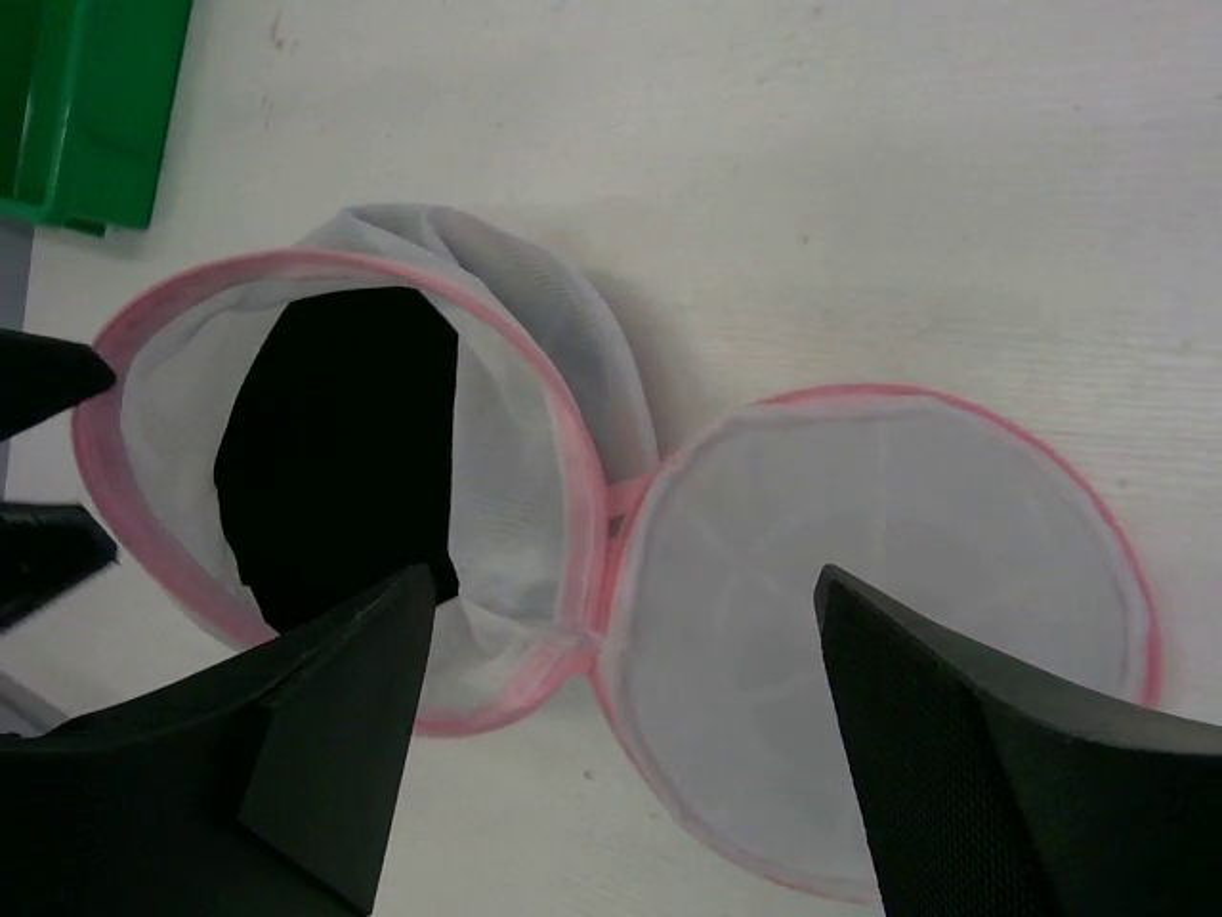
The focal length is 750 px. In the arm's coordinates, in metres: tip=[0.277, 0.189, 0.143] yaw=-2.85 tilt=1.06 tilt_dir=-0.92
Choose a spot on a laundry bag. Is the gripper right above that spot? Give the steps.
Laundry bag: at (621, 568)
Where the gripper would land: (820, 548)
Gap right in the picture ~ -0.053 m
Gap up in the picture ~ -0.007 m
Picture right, in the arm's axes = (cos(yaw), sin(yaw)) = (cos(-2.85), sin(-2.85)) = (-0.958, -0.287)
Picture up, in the arm's axes = (-sin(yaw), cos(yaw)) = (0.287, -0.958)
Move = gap right * picture right + gap up * picture up = -0.053 * (-0.958, -0.287) + (-0.007) * (0.287, -0.958) = (0.049, 0.022) m
Goal = tip + move = (0.277, 0.189) + (0.049, 0.022) = (0.326, 0.211) m
Length of the move = sqrt(0.049**2 + 0.022**2) = 0.054 m
Lined up (within 0.02 m)? 0.054 >= 0.02, so no
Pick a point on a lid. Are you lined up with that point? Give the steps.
Lid: at (909, 488)
Where the gripper would land: (820, 548)
Gap right in the picture ~ 0.030 m
Gap up in the picture ~ 0.020 m
Picture right, in the arm's axes = (cos(yaw), sin(yaw)) = (cos(-2.85), sin(-2.85)) = (-0.958, -0.287)
Picture up, in the arm's axes = (-sin(yaw), cos(yaw)) = (0.287, -0.958)
Move = gap right * picture right + gap up * picture up = 0.030 * (-0.958, -0.287) + 0.020 * (0.287, -0.958) = (-0.023, -0.028) m
Goal = tip + move = (0.277, 0.189) + (-0.023, -0.028) = (0.254, 0.161) m
Length of the move = sqrt((-0.023)**2 + (-0.028)**2) = 0.036 m
Lined up (within 0.02 m)? 0.036 >= 0.02, so no
